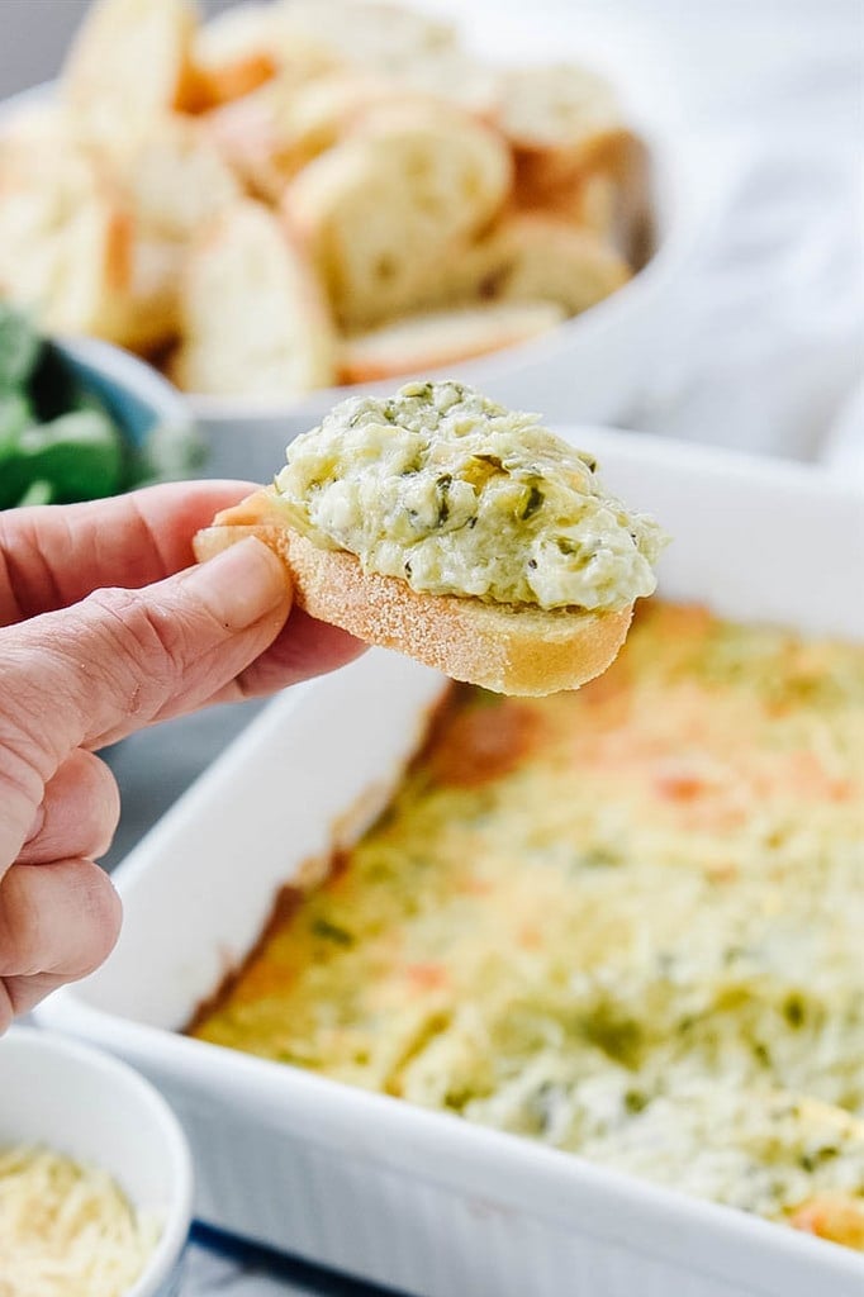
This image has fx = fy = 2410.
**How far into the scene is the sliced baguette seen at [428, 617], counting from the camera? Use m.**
It's 0.370 metres away.

